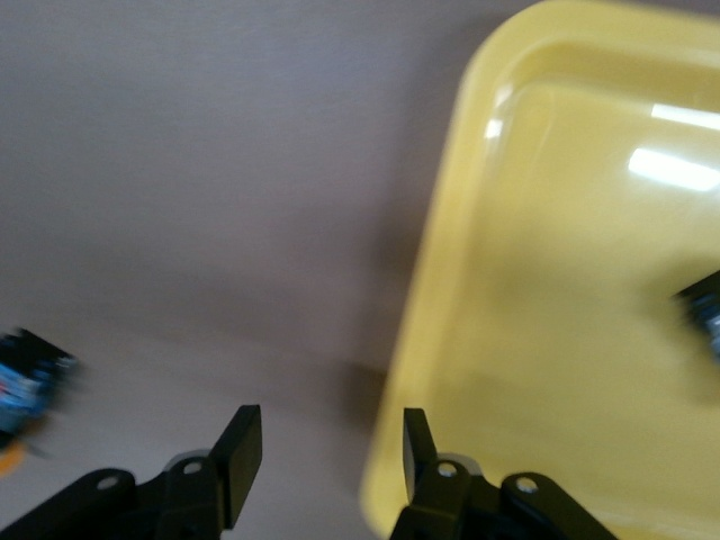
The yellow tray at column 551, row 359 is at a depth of 0.224 meters.
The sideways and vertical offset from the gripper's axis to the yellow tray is 0.109 meters right and 0.007 meters up.
